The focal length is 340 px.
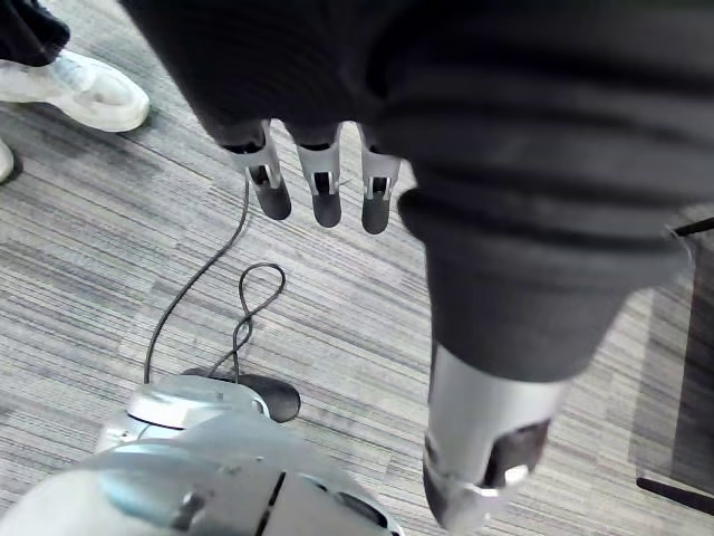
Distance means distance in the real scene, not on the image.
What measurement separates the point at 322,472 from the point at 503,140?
19.8cm

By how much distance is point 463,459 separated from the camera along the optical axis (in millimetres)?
77

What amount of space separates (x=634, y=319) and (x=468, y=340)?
997 mm

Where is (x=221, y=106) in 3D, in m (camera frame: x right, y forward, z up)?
(-0.032, 0.075, 0.038)

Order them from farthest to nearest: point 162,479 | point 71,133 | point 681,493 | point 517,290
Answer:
1. point 681,493
2. point 71,133
3. point 162,479
4. point 517,290

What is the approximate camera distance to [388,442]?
59.4 cm

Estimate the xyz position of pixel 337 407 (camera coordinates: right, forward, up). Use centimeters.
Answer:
(-4.7, 57.4, -21.7)

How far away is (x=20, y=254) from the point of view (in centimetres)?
46.8

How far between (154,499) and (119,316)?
1.581 ft

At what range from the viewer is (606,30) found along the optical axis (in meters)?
0.031

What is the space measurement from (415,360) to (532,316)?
59.7 centimetres

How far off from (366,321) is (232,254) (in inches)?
10.02

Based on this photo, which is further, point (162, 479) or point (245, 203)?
point (245, 203)

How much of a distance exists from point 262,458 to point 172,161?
1.743 ft

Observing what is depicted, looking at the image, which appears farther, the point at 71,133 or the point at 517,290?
the point at 71,133

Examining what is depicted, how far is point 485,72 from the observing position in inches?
1.28

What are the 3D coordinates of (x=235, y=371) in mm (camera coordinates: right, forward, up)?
(-203, 533, -145)

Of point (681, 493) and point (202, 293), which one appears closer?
point (202, 293)

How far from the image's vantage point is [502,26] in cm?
3.1

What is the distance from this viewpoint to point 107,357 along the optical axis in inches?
19.08

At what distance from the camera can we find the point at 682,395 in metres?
0.846

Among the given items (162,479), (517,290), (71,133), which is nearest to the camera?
(517,290)

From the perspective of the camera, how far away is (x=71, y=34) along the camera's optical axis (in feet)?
1.697
